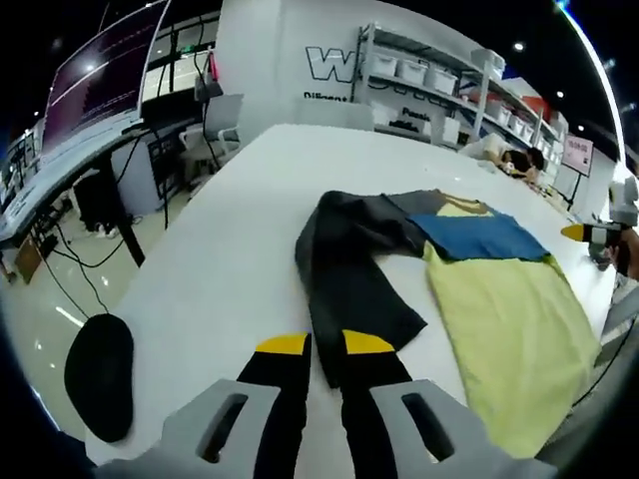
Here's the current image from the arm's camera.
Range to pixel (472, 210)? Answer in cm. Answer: 32.6
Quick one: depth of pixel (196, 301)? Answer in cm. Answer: 14.1
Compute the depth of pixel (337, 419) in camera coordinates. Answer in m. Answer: 0.089
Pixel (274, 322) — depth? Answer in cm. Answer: 13.9
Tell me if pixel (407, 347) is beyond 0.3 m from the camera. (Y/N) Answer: N
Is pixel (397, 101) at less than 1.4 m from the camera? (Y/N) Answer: N
